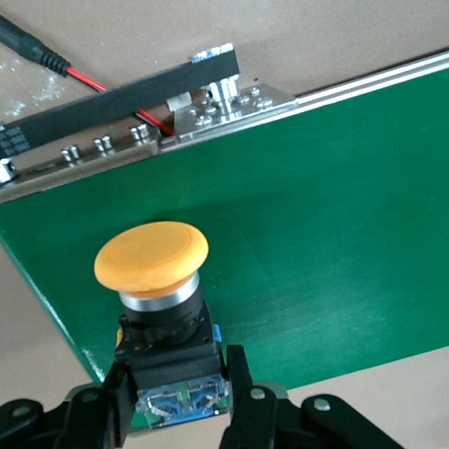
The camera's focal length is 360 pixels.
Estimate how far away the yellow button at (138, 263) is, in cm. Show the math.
True size ≈ 3.9 cm
Edge pixels: (96, 274), (208, 246)
Size in pixels = √((208 - 96)² + (274 - 246)²) = 115 px
Depth = focal length · true size / size in pixels = 360 · 3.9 / 115 = 12.2 cm
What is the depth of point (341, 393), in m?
0.322
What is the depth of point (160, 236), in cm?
13.2
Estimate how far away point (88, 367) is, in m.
0.189
